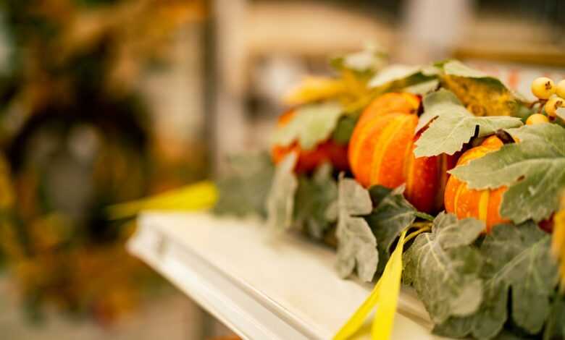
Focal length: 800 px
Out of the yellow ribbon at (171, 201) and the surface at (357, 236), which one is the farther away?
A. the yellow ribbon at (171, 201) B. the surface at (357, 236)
A. the yellow ribbon at (171, 201)
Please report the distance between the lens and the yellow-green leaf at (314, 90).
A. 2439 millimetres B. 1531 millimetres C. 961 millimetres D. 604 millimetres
D. 604 millimetres
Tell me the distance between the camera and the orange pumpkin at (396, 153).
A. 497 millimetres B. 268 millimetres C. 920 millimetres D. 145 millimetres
A. 497 millimetres
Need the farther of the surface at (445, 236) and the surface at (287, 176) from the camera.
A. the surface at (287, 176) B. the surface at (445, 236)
A. the surface at (287, 176)
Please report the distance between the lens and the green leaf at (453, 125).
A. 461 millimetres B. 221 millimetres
A. 461 millimetres
